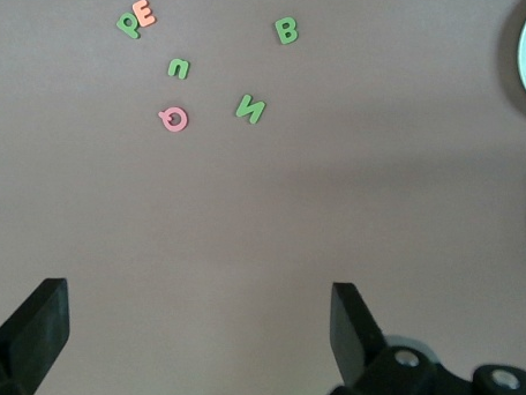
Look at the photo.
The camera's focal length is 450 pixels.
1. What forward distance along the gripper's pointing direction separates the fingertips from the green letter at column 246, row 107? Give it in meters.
~0.439 meters
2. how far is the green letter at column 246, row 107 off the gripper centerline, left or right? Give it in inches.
right: 1.3 inches
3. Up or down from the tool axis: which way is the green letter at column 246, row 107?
up
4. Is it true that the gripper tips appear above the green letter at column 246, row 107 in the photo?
no
